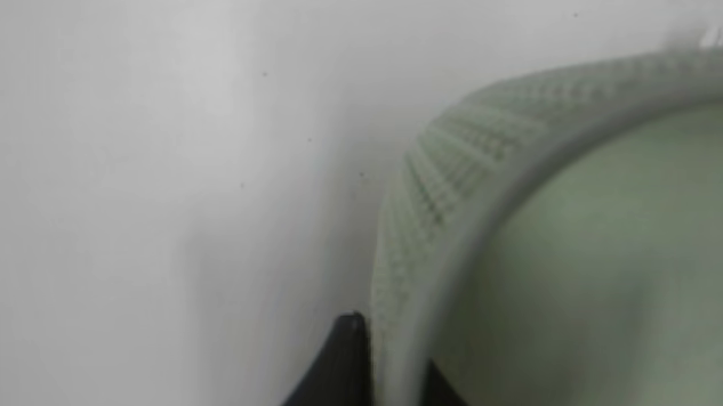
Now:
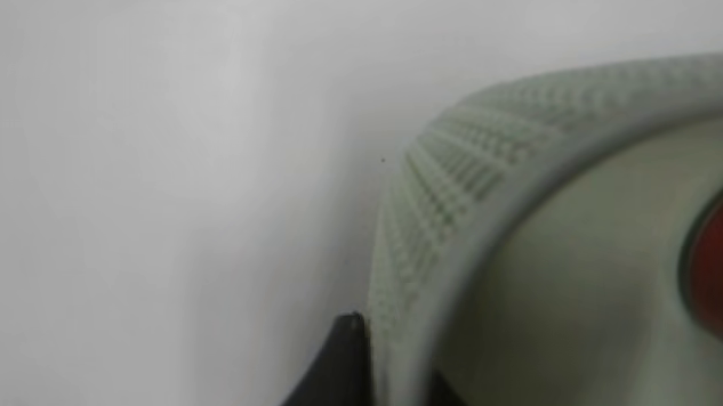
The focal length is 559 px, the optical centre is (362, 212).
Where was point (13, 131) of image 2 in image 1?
out of view
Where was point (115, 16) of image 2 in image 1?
out of view
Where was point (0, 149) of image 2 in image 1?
out of view
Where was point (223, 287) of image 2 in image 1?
[122, 222]
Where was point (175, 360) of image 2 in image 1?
[84, 302]
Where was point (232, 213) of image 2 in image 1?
[119, 143]
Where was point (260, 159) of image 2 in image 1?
[140, 82]
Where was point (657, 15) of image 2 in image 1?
out of view
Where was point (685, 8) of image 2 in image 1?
out of view
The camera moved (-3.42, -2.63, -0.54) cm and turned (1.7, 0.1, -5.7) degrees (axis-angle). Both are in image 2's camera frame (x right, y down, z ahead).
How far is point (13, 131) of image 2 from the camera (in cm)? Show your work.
In image 1: out of view, so can't triangulate
Estimated depth ≈ 18.5 cm
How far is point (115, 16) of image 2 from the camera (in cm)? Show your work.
In image 1: out of view, so can't triangulate
Estimated depth ≈ 18.1 cm
